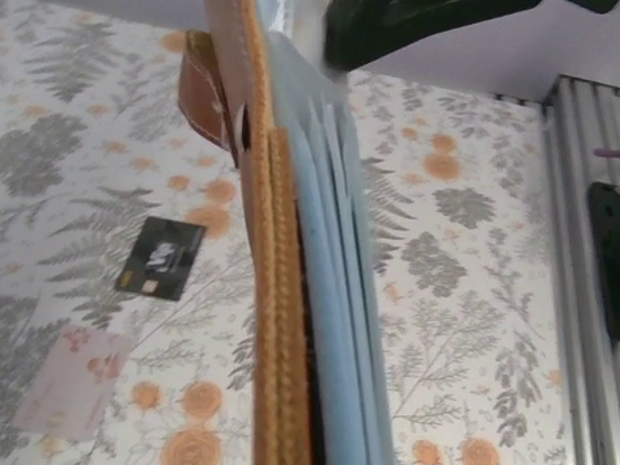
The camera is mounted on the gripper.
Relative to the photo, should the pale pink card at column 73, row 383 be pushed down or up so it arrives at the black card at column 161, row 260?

up

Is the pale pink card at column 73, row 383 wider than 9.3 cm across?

nope

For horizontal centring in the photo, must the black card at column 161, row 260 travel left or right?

right

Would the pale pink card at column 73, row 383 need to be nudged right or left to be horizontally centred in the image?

right

